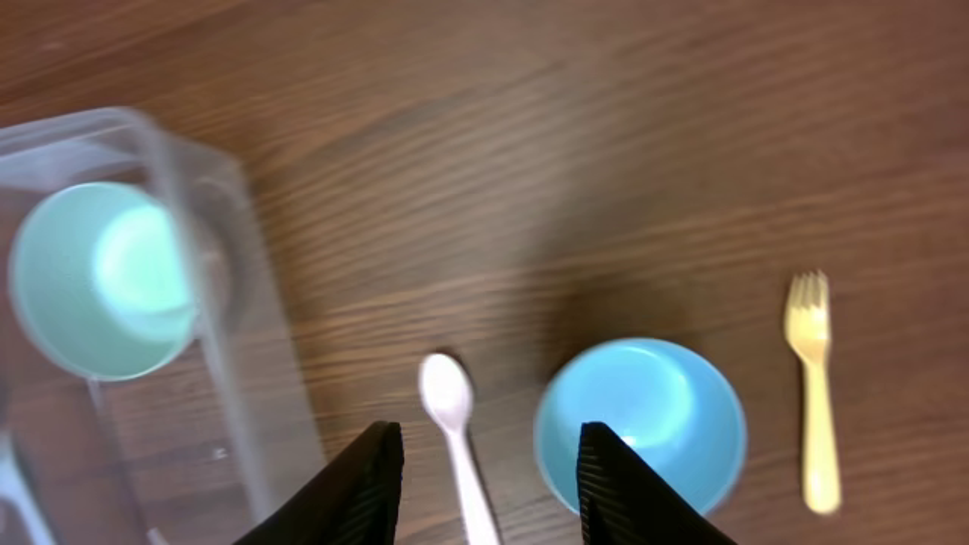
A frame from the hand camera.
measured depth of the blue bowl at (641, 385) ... 327 mm
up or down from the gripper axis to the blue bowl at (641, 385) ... down
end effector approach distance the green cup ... 217 mm
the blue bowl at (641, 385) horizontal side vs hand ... right
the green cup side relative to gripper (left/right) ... left
